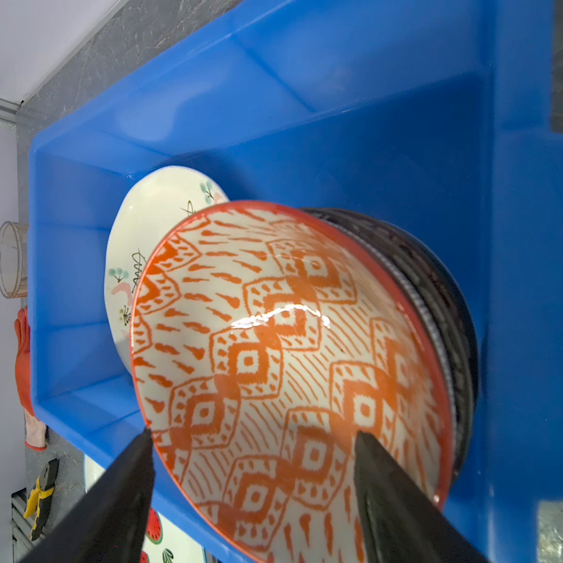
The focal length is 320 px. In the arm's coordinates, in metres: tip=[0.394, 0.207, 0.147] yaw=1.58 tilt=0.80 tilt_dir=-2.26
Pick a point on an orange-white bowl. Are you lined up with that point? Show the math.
Orange-white bowl: pixel (285, 341)
Where the gripper would land if lowered straight down: (327, 396)
Error right in the image ≈ -0.020 m
Error up in the image ≈ 0.021 m
Image right, in the arm's axes = (cos(yaw), sin(yaw)) = (cos(1.58), sin(1.58)) = (-0.009, 1.000)
Image up, in the arm's axes = (-sin(yaw), cos(yaw)) = (-1.000, -0.009)
Move = error right × image right + error up × image up = -0.020 × (-0.009, 1.000) + 0.021 × (-1.000, -0.009) = (-0.021, -0.020) m
Goal = tip + move = (0.394, 0.207) + (-0.021, -0.020) = (0.373, 0.187) m
Length of the move = √((-0.021)² + (-0.020)²) = 0.029 m
Lined up (within 0.02 m)? 0.029 ≥ 0.02, so no
